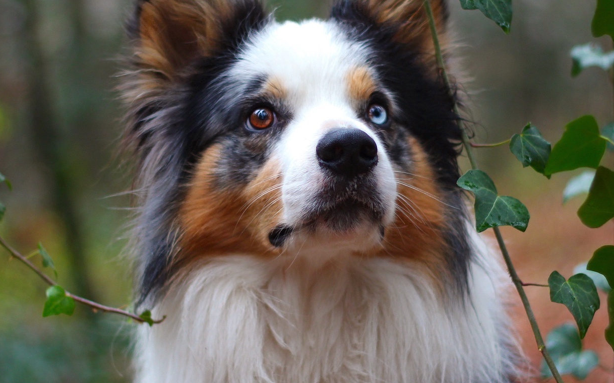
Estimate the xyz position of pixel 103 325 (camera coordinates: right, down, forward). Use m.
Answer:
(-1.83, 1.21, 6.31)

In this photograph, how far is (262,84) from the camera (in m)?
2.46

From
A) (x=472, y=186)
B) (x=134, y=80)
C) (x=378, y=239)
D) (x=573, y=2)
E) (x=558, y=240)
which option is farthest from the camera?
(x=558, y=240)

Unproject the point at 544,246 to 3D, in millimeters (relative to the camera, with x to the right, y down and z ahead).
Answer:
(3183, 740, 9167)

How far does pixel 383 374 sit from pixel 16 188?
16.2ft

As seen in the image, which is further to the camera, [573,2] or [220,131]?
[573,2]

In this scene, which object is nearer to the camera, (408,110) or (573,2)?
(408,110)

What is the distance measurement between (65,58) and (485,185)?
516 cm

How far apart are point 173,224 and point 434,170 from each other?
38.9 inches

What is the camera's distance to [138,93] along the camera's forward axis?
2738 mm

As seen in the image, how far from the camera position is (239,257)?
247 centimetres

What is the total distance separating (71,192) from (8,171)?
57cm

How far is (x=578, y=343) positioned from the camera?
2.64 meters

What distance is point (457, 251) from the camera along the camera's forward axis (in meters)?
2.50

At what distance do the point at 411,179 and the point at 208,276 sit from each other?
0.81 meters

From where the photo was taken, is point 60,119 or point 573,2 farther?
point 573,2

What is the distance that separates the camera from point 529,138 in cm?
183

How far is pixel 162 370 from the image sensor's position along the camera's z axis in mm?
2545

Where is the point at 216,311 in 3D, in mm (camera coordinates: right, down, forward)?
(-319, 425, 2459)

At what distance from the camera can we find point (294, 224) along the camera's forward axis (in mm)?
2150

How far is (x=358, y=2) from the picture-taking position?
277cm

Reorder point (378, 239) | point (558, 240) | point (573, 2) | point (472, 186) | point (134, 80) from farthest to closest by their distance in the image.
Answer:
1. point (558, 240)
2. point (573, 2)
3. point (134, 80)
4. point (378, 239)
5. point (472, 186)

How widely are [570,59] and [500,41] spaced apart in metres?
0.85
